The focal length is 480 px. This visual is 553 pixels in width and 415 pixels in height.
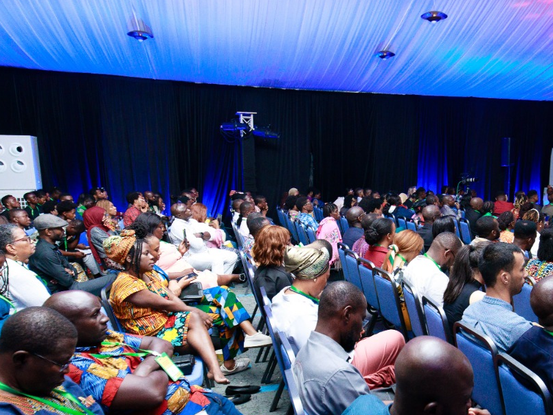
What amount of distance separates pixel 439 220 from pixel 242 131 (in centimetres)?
946

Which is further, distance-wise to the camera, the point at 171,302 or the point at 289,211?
the point at 289,211

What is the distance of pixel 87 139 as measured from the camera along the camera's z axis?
13.5 meters

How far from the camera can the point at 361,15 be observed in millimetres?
9410

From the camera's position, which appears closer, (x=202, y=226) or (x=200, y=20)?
(x=202, y=226)

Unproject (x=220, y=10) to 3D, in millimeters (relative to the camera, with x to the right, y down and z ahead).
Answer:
(-887, -3486, 9367)

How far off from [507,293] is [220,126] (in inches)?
486

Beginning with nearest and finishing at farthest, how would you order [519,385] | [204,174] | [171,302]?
[519,385] → [171,302] → [204,174]

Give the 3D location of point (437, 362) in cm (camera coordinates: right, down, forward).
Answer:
(43, 42, 120)

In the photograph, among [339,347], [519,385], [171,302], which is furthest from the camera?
[171,302]

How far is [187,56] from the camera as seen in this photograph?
11.7 meters

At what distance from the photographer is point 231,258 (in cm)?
592

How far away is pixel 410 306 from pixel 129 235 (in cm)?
227

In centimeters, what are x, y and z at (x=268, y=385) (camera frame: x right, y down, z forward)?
(-4, 142, 381)

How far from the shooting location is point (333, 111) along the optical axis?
15.2m

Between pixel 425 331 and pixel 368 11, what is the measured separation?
25.4 feet

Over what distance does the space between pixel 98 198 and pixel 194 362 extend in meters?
7.95

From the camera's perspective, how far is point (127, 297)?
335cm

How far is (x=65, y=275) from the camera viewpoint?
481 cm

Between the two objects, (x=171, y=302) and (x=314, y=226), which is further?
(x=314, y=226)

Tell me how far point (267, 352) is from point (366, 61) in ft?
30.0

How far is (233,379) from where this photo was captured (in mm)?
3987

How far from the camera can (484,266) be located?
2628 mm
